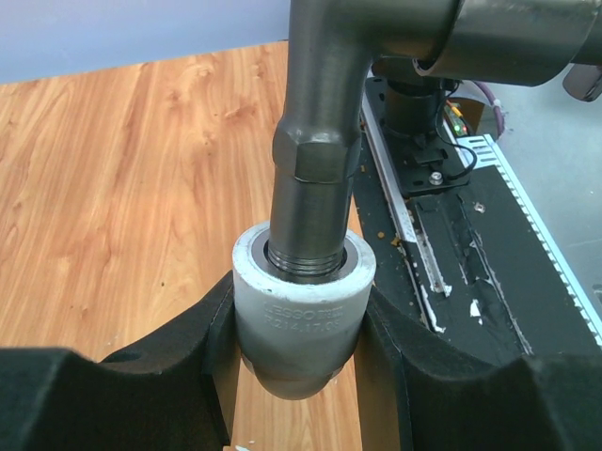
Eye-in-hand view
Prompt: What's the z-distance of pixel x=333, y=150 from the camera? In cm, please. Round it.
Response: 8 cm

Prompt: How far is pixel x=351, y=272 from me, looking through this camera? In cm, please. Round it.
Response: 10 cm

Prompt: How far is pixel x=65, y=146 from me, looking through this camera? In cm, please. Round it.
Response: 51 cm

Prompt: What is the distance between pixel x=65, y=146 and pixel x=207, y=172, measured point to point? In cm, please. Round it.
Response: 20 cm

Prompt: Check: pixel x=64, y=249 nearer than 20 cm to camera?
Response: no

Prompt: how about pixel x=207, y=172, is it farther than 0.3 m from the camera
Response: yes

